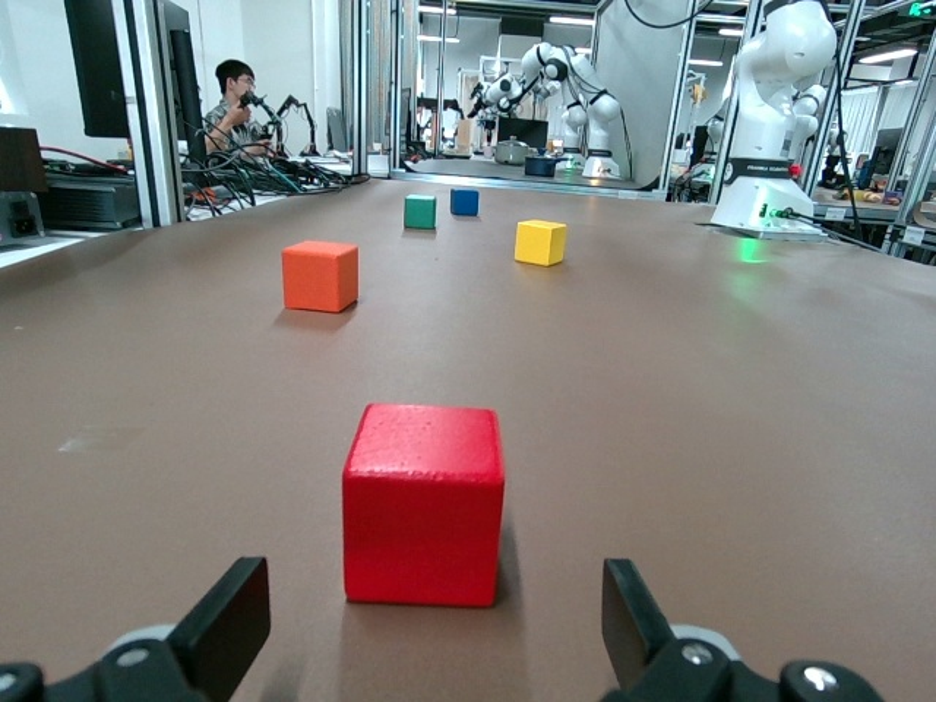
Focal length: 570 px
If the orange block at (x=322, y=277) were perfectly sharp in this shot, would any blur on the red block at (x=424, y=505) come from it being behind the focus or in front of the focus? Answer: In front of the focus
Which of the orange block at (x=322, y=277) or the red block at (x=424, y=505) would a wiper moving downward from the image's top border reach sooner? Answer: The orange block
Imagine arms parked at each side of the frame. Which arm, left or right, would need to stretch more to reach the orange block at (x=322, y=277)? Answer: Right
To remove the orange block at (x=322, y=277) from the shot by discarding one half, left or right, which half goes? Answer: Left
